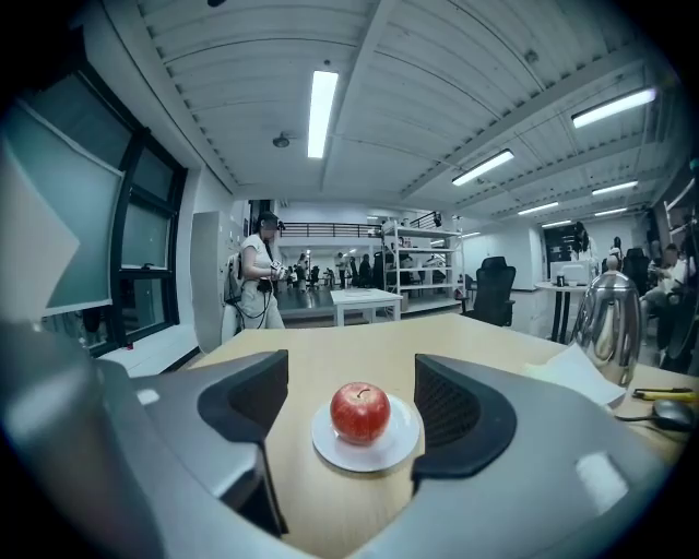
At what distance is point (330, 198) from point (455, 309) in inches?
148.75

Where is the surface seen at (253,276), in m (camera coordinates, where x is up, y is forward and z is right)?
(-0.029, 1.167, -0.746)

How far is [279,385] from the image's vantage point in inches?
2.99

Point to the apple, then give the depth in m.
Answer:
[360,413], 0.151 m

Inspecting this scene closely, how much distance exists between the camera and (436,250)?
3.312 m

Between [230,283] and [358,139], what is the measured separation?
2349mm

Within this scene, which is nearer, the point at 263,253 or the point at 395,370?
the point at 395,370

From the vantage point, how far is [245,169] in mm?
2330

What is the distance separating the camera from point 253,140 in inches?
67.46

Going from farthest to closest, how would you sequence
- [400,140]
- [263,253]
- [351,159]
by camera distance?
1. [351,159]
2. [400,140]
3. [263,253]

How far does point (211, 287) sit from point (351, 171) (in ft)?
9.564

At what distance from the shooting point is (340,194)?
3327 millimetres

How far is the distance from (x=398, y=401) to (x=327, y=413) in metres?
0.117

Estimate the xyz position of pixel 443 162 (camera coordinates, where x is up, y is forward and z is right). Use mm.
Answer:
(1778, 2133, 1498)

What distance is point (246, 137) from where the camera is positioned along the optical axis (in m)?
1.618

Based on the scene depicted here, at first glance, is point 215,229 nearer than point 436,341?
No

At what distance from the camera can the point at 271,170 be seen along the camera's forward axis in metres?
2.505

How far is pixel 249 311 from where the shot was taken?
116.1 centimetres
